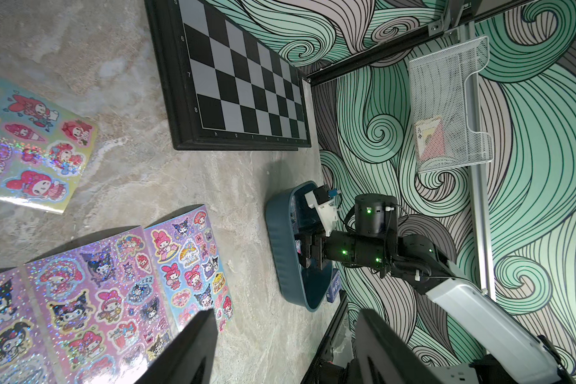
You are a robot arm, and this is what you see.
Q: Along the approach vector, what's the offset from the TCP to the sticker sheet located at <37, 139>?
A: 117 mm
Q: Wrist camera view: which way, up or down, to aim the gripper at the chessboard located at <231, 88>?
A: up
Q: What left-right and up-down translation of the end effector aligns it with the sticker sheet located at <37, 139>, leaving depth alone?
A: 208 mm to the left; 46 mm up
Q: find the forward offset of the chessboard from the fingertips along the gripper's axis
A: 300 mm
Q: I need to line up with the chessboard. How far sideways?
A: 84 mm to the left
